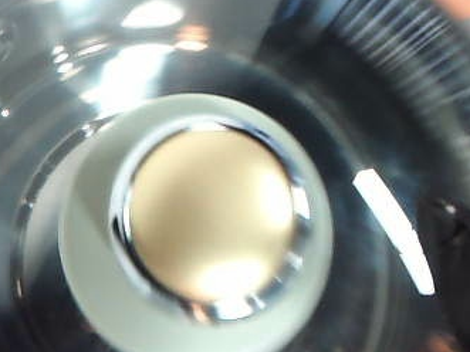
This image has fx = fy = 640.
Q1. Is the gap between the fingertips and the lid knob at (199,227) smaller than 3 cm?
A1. yes

